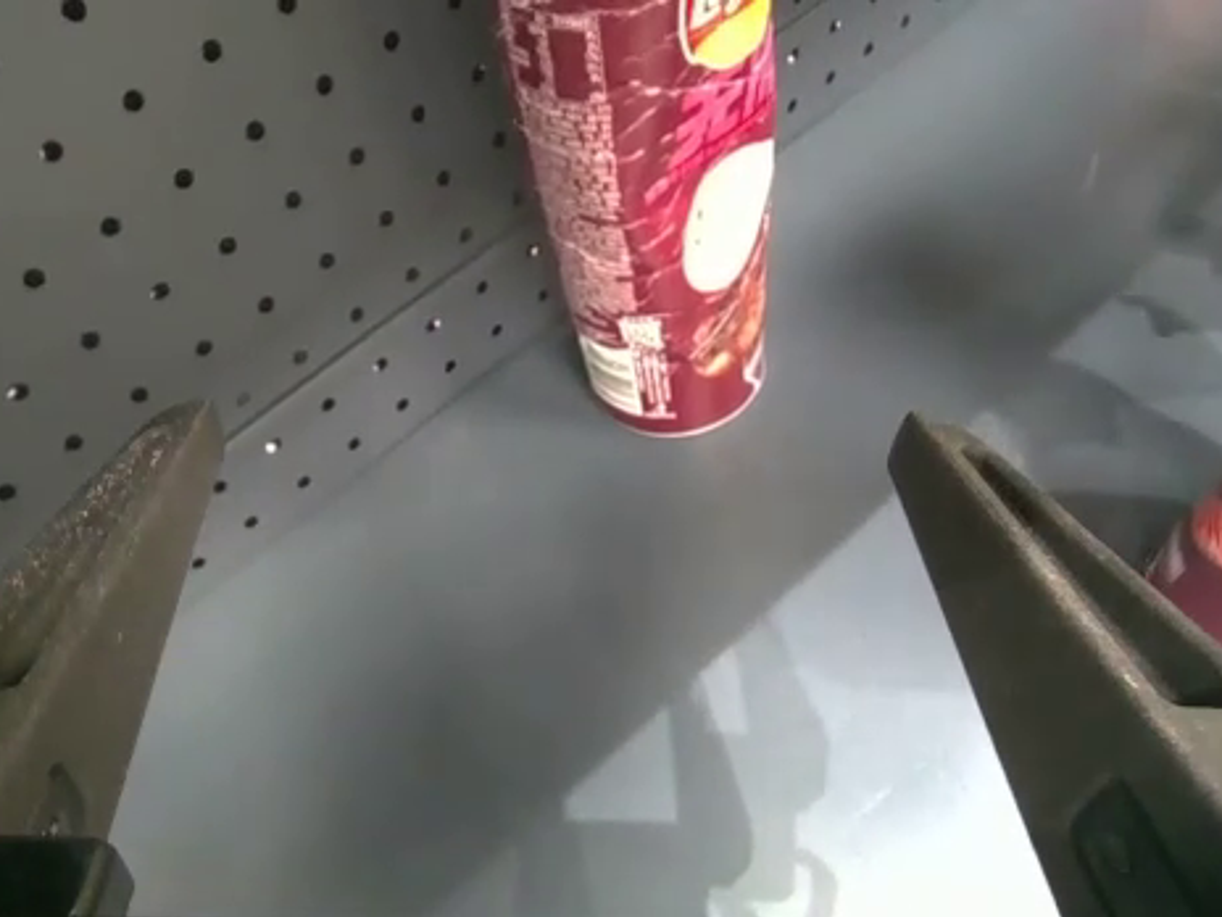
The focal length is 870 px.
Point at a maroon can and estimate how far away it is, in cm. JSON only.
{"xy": [641, 75], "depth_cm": 21.0}
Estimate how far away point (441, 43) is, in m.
0.270
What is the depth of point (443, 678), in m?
0.293
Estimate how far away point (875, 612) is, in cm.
27.2
